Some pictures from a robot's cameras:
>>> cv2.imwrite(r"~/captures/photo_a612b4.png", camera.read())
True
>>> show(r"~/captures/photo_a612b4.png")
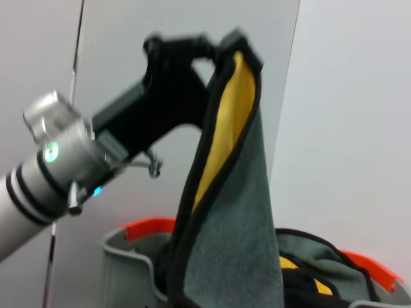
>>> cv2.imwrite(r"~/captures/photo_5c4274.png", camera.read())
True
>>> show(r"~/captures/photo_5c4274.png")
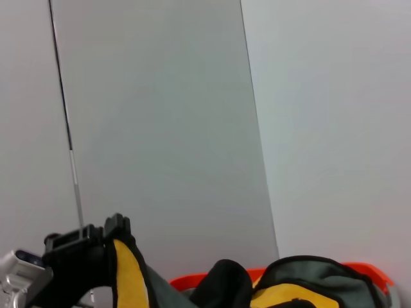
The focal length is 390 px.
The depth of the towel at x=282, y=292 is 64 cm.
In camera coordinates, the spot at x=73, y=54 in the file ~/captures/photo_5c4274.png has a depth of 73 cm.
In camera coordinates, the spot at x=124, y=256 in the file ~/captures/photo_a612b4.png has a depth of 42 cm.
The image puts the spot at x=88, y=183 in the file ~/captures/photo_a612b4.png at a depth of 29 cm.
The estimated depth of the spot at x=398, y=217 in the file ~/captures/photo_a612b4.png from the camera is 55 cm.
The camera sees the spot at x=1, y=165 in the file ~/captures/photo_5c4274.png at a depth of 68 cm.
